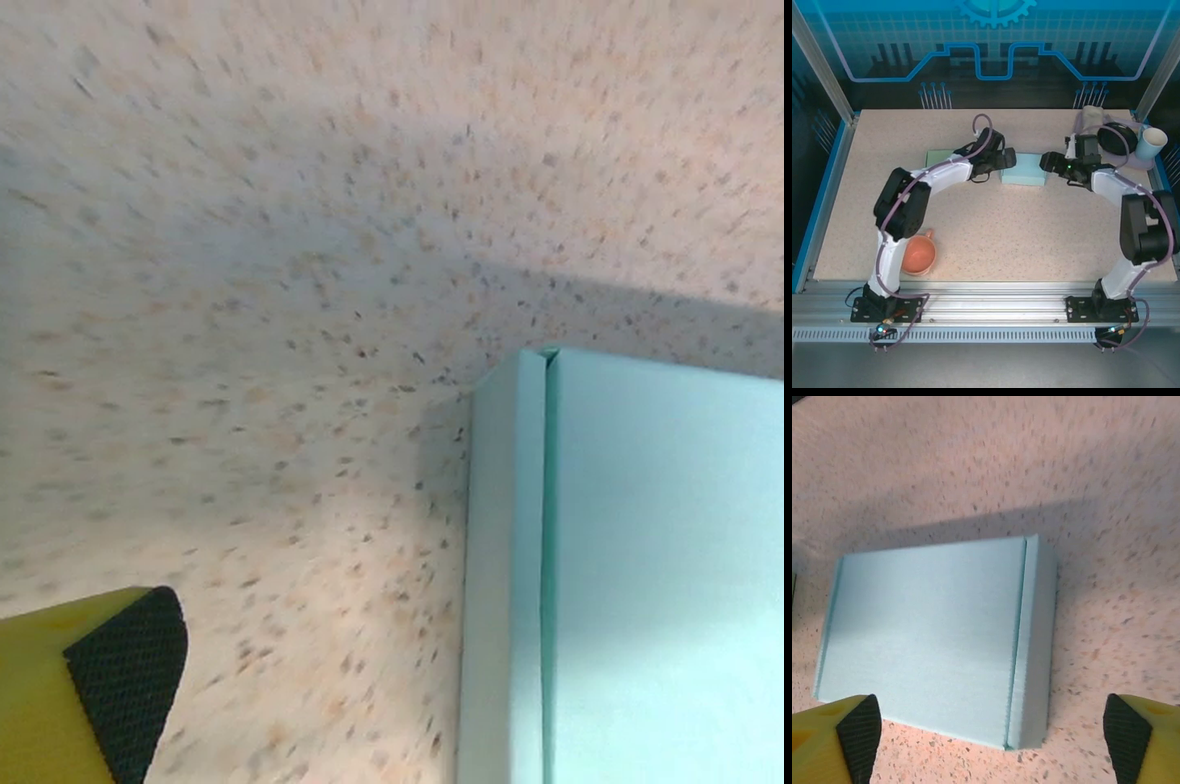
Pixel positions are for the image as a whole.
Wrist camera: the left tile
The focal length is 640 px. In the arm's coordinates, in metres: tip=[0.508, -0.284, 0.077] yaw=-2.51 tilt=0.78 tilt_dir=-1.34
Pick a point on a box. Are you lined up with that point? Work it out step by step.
Box: at (740, 556)
Where the gripper would land, going straight down: (390, 591)
Gap right in the picture ≈ 0.066 m
Gap up in the picture ≈ 0.009 m
Picture right, in the arm's axes = (cos(yaw), sin(yaw)) = (cos(-2.51), sin(-2.51)) = (-0.807, -0.590)
Picture up, in the arm's axes = (-sin(yaw), cos(yaw)) = (0.590, -0.807)
Move = gap right × picture right + gap up × picture up = 0.066 × (-0.807, -0.590) + 0.009 × (0.590, -0.807) = (-0.048, -0.046) m
Goal = tip + move = (0.508, -0.284) + (-0.048, -0.046) = (0.460, -0.330) m
Distance to move = √((-0.048)² + (-0.046)²) = 0.066 m
Lined up (within 0.02 m)? 0.066 ≥ 0.02, so no
